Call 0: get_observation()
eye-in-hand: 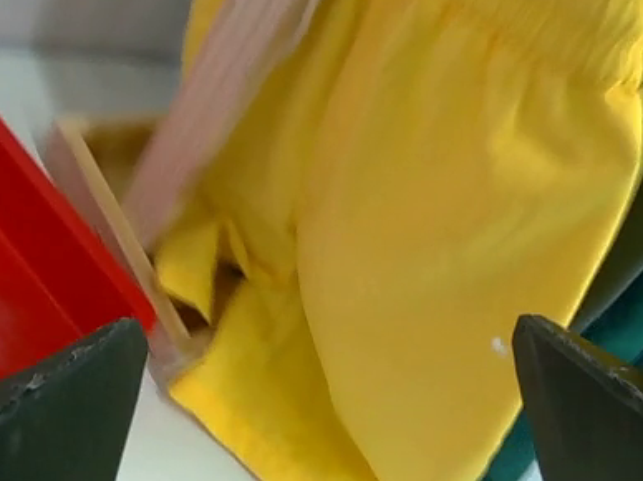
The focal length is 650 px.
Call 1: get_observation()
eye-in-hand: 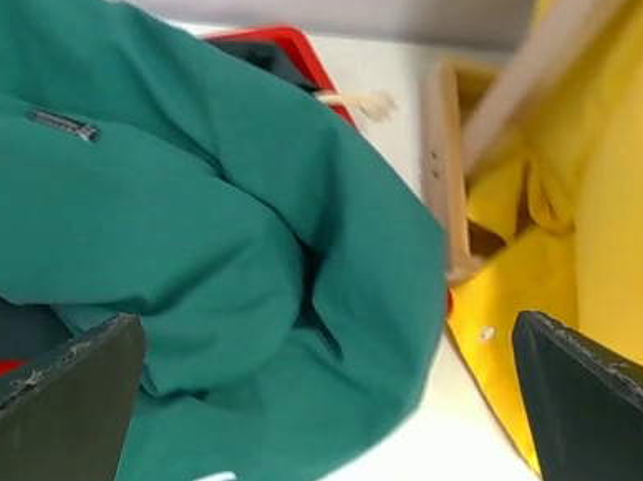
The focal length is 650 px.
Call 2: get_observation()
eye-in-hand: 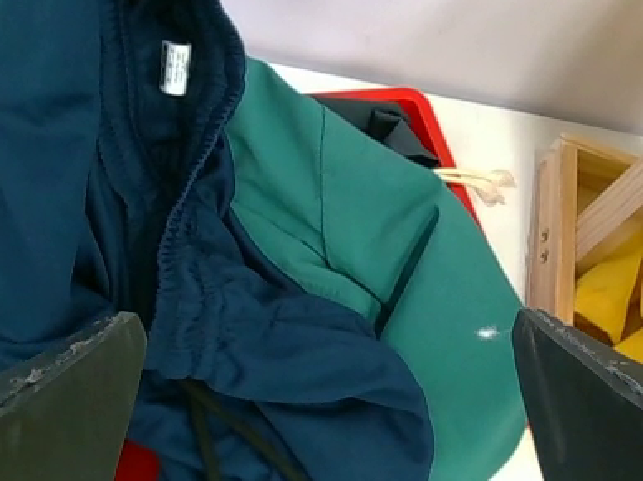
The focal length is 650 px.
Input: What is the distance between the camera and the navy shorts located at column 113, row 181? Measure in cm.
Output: ~37.0 cm
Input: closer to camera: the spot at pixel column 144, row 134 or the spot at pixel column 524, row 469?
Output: the spot at pixel column 144, row 134
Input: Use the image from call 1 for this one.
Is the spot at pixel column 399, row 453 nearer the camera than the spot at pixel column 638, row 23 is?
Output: no
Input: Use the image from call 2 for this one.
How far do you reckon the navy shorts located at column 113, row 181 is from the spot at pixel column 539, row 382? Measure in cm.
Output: ~29.5 cm
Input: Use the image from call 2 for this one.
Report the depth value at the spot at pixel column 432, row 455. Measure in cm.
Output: ~37.0 cm
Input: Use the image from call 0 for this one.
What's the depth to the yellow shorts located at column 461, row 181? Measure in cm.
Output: ~31.9 cm
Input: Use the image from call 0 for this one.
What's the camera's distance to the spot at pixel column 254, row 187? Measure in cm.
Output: ~49.6 cm
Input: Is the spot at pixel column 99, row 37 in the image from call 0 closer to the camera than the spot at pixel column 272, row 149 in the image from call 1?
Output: no
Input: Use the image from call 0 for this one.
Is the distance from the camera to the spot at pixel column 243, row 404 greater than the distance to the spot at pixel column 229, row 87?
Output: yes
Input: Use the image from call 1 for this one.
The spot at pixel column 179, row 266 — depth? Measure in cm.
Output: ~39.8 cm
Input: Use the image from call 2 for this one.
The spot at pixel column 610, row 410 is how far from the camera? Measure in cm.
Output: ~9.9 cm
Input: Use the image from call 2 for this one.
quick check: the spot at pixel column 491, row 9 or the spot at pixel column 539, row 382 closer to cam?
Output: the spot at pixel column 539, row 382
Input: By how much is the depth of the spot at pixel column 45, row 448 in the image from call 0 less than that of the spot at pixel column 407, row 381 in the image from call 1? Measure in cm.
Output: 30.4 cm
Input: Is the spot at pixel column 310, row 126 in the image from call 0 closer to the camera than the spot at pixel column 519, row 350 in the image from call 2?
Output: no
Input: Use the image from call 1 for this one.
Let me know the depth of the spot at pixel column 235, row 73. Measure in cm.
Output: ~41.3 cm
